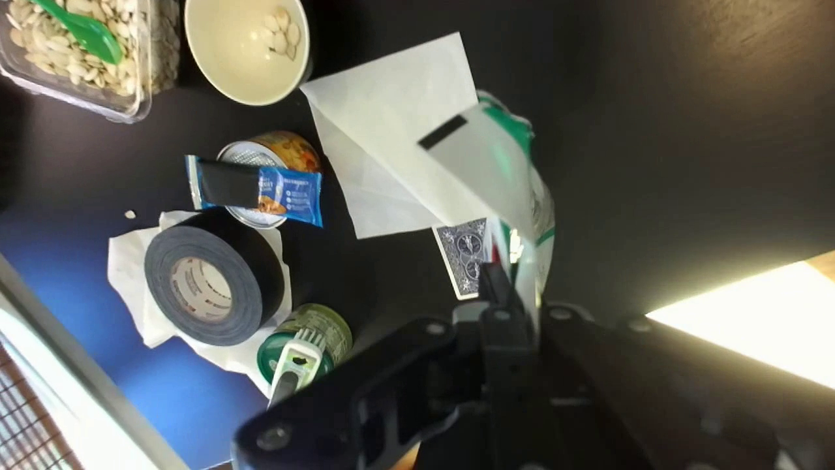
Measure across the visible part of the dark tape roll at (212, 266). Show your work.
Actual size ≈ 14.6 cm
Opposite edges: (169, 228), (261, 326)
Apparent size = √((261 − 169)² + (326 − 228)²) = 134 px
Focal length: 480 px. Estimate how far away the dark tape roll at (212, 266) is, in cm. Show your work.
Distance = focal length × actual size ÷ apparent size = 480 × 14.6 ÷ 134 = 52.3 cm
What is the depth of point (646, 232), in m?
0.427
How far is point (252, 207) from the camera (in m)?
0.445
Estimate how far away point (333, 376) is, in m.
0.102
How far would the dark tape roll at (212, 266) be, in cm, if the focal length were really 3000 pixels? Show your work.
Distance = focal length × actual size ÷ apparent size = 3000 × 14.6 ÷ 134 = 326.9 cm
